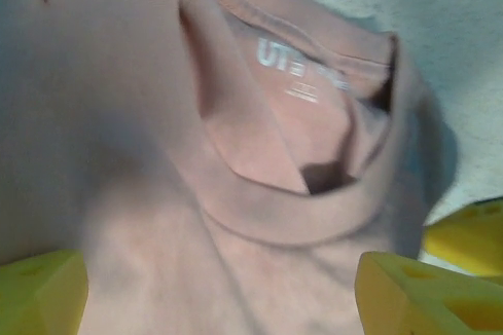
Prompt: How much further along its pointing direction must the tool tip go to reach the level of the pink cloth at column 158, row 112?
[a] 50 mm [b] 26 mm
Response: a

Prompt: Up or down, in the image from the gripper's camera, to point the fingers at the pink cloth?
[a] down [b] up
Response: b

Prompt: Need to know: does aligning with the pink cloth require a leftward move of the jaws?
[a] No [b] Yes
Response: b

